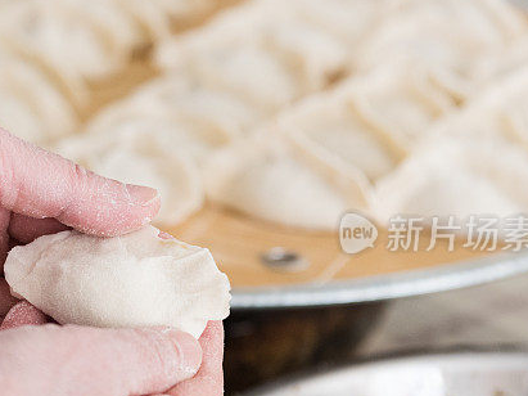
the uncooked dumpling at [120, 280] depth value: 0.60 metres
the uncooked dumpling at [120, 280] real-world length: 0.07 metres
